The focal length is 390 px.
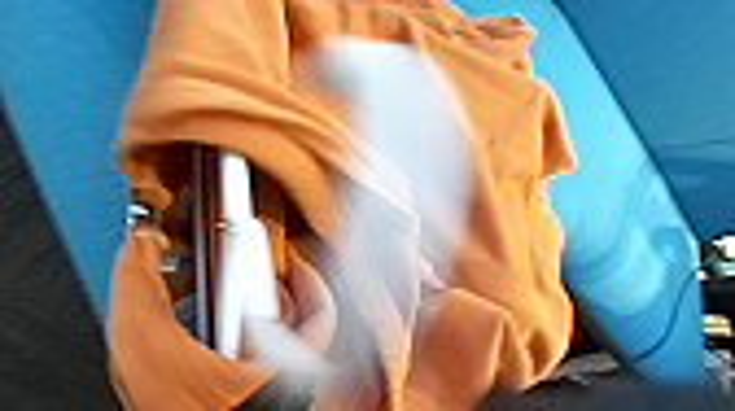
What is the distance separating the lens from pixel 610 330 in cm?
67.7

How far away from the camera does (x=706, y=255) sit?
0.939 m

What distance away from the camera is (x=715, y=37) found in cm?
66.7

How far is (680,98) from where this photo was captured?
74.1 centimetres

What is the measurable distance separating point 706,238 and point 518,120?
0.845 m

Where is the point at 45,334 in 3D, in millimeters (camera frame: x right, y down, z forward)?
(-476, 178, 586)

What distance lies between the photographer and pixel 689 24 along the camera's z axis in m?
0.667

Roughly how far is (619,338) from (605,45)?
537 mm

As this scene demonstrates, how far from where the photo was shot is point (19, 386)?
1.813 ft

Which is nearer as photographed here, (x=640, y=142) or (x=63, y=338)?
(x=63, y=338)

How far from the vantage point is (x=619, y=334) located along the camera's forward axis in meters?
0.685

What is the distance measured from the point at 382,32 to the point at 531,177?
0.705 ft

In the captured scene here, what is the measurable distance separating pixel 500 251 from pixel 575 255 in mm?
369

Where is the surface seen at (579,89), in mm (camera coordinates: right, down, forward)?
(390, -228, 700)

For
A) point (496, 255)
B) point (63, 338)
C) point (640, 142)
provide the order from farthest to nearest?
1. point (640, 142)
2. point (63, 338)
3. point (496, 255)

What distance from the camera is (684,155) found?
31.76 inches

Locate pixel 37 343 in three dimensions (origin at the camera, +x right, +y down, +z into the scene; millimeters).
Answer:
(-483, 189, 578)

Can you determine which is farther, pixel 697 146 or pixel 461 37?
pixel 697 146

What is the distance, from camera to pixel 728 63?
682mm

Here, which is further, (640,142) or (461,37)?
(640,142)

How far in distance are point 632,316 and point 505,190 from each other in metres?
0.517

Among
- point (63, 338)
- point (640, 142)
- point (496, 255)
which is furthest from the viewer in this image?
point (640, 142)

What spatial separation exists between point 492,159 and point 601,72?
22.23 inches
